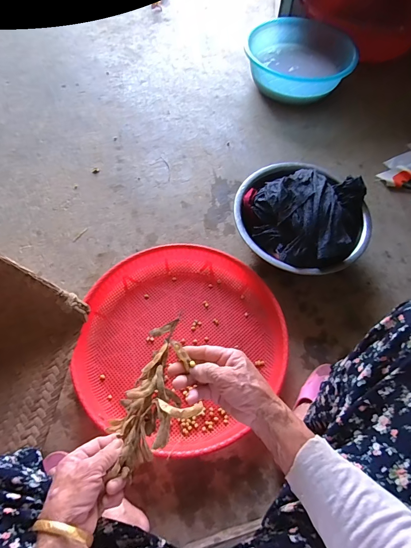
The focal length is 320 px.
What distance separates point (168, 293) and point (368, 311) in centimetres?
50.8

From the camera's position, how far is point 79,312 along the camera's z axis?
56.8cm

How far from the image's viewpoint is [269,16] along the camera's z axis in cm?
154.2

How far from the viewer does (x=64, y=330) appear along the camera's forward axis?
1.899ft

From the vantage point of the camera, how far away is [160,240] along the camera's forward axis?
893mm

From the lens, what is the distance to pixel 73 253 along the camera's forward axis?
2.821 feet

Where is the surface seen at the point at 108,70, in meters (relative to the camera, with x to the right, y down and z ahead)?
(-0.384, -0.804, 1.283)

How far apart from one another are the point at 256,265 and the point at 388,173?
0.576 m

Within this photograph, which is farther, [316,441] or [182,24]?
[182,24]

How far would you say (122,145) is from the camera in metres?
1.062

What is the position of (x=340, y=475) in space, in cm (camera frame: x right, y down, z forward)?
(13.5, 20.2, 32.6)

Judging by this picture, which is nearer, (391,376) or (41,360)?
(391,376)

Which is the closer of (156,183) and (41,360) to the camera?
(41,360)

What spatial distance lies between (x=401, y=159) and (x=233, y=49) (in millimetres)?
815

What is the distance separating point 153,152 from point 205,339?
0.657 m

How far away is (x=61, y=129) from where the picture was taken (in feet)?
3.522

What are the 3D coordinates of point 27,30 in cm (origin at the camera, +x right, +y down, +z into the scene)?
(-73.9, -101.1, 135.0)

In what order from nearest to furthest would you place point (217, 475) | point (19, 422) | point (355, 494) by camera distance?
point (355, 494), point (19, 422), point (217, 475)

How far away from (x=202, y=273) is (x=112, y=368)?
32.0cm

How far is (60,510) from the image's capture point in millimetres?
308

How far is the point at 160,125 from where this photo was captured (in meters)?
1.140

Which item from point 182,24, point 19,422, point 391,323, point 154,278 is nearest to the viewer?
point 391,323

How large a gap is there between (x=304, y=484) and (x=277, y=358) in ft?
1.254
